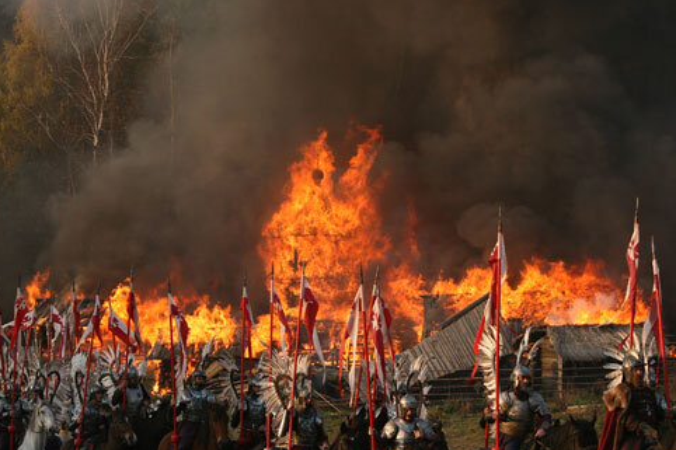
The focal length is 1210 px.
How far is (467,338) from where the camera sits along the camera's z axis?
5371 centimetres

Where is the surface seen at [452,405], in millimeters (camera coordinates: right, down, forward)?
(4672, 7408, 49276)

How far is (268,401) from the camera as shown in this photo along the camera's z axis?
974 inches

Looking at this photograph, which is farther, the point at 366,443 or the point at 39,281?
the point at 39,281

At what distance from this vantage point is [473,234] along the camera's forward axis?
214 feet

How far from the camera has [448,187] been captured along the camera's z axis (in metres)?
68.6

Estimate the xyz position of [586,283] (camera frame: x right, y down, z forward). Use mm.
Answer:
(12961, 3062, 62441)

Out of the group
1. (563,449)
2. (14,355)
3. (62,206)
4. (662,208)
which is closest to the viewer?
(563,449)

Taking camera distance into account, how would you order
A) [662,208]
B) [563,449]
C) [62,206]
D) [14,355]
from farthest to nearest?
[62,206], [662,208], [14,355], [563,449]

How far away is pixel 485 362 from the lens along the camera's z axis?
22.0 meters

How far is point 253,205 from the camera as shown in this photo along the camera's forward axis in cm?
7059

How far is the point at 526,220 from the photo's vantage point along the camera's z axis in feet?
210

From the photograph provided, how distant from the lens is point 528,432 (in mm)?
20200

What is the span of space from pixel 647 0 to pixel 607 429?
60.9m

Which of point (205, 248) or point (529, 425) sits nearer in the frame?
point (529, 425)

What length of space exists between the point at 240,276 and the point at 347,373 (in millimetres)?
24263

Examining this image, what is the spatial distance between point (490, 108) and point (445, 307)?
40.0ft

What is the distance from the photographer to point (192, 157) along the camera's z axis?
248ft

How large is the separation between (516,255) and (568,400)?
1520cm

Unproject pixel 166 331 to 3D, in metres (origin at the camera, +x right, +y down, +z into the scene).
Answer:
(-9.26, 5.77, 66.12)

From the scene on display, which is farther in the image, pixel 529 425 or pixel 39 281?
pixel 39 281

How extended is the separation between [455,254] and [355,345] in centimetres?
4269

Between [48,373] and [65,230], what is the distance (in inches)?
1688
